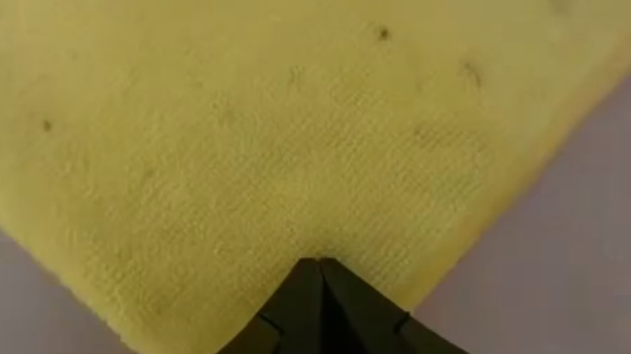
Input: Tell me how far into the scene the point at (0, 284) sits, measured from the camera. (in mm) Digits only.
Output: 94
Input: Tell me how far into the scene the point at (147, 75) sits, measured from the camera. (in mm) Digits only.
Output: 105
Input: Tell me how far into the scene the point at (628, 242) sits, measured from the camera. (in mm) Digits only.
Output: 119
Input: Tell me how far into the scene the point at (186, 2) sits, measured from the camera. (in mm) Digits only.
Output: 108
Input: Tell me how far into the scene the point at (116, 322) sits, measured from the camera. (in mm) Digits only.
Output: 96
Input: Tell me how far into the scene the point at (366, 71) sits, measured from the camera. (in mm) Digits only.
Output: 111
